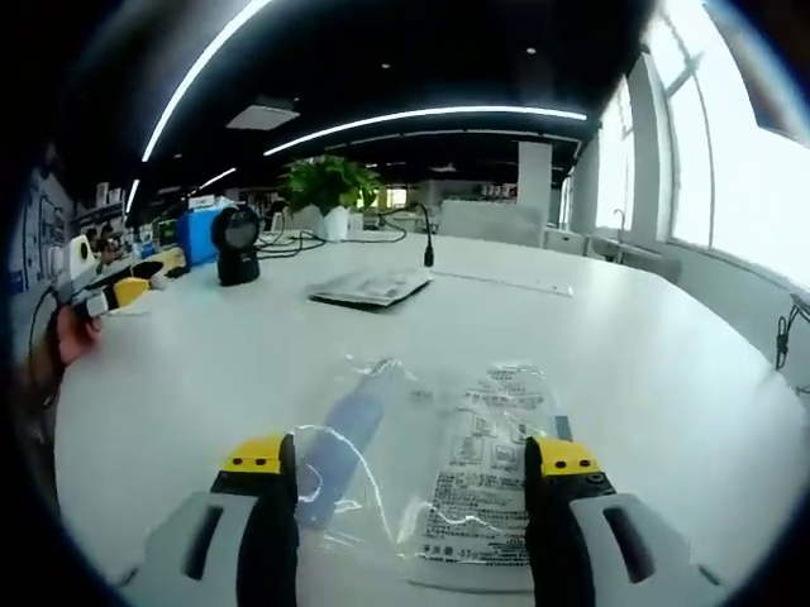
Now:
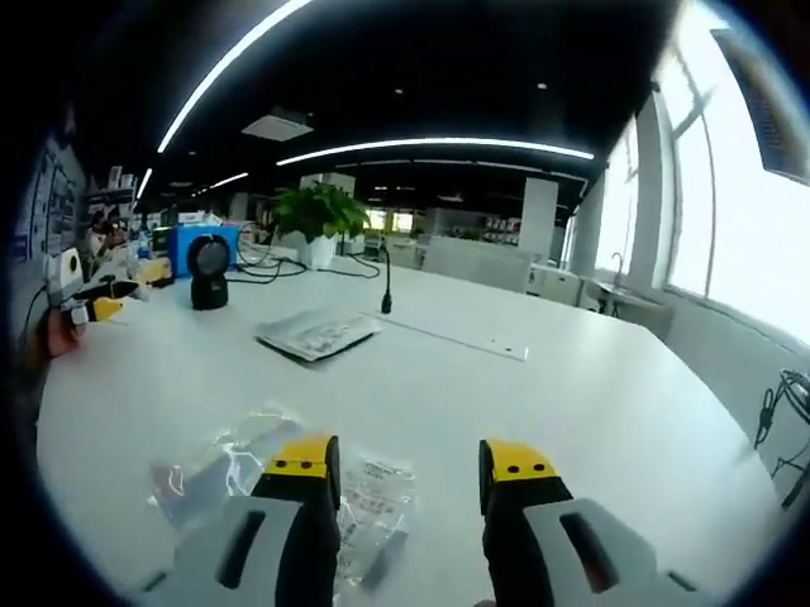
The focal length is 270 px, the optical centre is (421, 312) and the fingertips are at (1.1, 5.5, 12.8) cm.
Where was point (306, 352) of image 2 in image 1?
[378, 298]
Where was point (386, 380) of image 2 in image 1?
[464, 315]
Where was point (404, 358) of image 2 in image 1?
[469, 298]
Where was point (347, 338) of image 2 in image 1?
[410, 284]
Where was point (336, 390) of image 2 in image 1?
[422, 327]
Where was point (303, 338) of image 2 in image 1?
[365, 288]
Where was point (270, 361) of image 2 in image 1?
[335, 314]
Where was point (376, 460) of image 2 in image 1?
[498, 366]
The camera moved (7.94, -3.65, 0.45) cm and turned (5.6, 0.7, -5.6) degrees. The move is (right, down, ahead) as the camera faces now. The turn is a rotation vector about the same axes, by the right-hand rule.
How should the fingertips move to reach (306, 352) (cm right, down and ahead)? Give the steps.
Match in image 1: (378, 298)
Lens distortion: too large to triangulate
Depth by eye ≈ 28.7 cm
Right of the camera ≈ -13.1 cm
Down from the camera ≈ 4.5 cm
Offset = (right, down, depth) - fingertips = (-13.1, 4.5, 28.7) - (1.1, 5.5, 12.8) = (-14.2, -1.0, 15.9) cm
Would closing now pinch that exact spot? no
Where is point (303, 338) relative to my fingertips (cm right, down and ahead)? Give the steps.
Match in image 1: (365, 288)
Lens distortion: too large to triangulate
Depth by eye ≈ 31.5 cm
Right of the camera ≈ -14.9 cm
Down from the camera ≈ 3.2 cm
Offset = (right, down, depth) - fingertips = (-14.9, 3.2, 31.5) - (1.1, 5.5, 12.8) = (-16.0, -2.3, 18.7) cm
Would closing now pinch that exact spot? no
